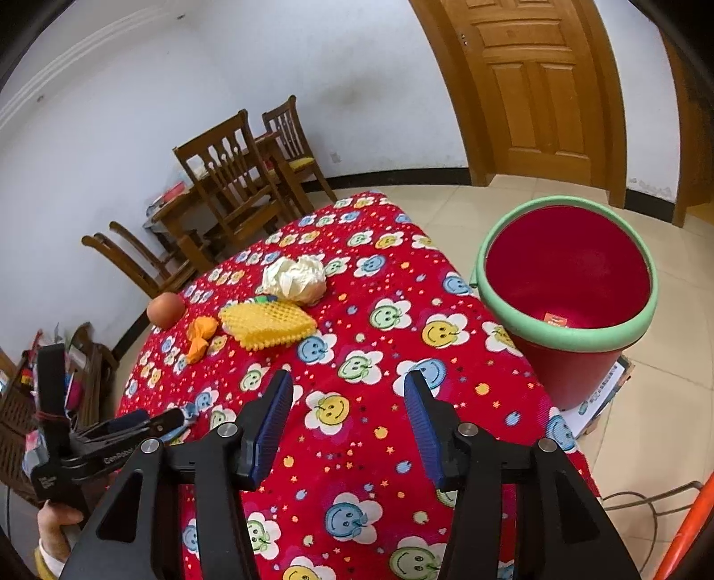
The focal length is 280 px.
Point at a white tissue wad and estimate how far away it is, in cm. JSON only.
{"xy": [301, 280], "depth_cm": 27.5}
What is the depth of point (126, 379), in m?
1.61
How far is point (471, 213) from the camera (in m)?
1.31
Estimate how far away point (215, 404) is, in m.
0.25
